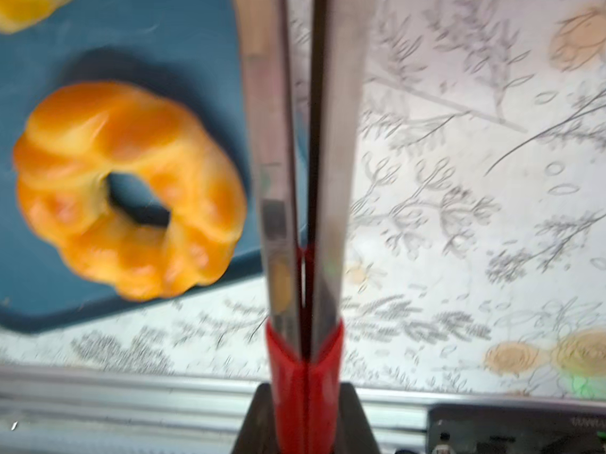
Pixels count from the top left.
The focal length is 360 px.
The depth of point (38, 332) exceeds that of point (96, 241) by 7.8 cm.
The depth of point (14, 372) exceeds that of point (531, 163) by 16.6 cm.
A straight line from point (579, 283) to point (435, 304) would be 6.9 cm long.
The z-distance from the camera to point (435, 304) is 20.4 cm.
